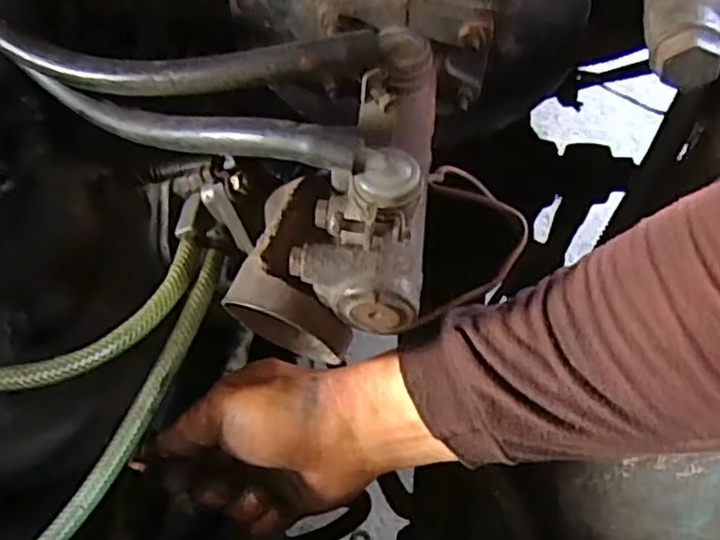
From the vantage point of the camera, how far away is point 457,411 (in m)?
0.33

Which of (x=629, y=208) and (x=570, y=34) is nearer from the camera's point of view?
(x=570, y=34)

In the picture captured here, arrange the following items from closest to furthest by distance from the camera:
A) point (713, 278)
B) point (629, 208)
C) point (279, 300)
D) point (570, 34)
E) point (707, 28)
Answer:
point (713, 278)
point (279, 300)
point (707, 28)
point (570, 34)
point (629, 208)

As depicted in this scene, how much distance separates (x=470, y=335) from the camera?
1.104ft

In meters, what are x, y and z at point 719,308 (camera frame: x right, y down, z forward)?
(0.144, 0.016, 0.276)

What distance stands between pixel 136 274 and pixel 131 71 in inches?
5.63

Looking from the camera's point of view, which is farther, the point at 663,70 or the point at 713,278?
the point at 663,70

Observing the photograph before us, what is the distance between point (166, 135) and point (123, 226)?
0.13 meters

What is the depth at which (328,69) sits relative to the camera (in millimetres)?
336

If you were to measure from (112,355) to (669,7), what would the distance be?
0.34 meters

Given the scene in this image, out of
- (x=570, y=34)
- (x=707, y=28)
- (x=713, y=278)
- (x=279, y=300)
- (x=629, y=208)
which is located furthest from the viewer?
(x=629, y=208)

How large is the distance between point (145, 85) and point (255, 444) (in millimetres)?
186

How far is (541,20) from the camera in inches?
15.30

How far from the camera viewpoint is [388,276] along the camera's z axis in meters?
0.30

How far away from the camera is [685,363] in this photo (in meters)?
0.28

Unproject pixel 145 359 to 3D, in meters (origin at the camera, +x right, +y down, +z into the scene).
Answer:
(-0.120, 0.050, 0.401)

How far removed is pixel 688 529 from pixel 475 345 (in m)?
0.14

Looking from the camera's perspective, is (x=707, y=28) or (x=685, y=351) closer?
(x=685, y=351)

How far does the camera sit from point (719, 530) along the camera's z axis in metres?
0.33

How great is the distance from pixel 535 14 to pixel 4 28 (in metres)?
0.28

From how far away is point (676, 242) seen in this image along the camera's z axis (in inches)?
11.48

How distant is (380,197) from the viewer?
0.976ft

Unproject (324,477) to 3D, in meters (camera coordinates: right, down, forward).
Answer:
(-0.018, 0.108, 0.371)
